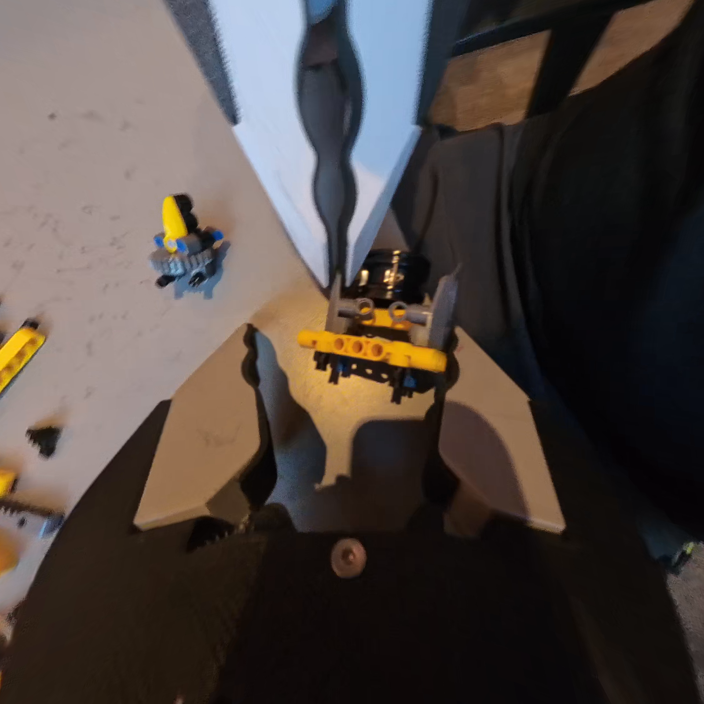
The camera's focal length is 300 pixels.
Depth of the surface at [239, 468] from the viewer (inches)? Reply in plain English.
That's 2.7 inches.
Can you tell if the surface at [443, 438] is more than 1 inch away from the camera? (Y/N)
Y.
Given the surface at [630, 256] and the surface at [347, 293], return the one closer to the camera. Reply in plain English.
That would be the surface at [347, 293].
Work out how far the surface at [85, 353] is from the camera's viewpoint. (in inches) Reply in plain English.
Roughly 6.0 inches from the viewpoint.
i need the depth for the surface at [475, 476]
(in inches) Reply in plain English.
I'd estimate 2.6 inches.
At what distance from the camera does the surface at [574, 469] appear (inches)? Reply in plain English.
That's 2.7 inches.
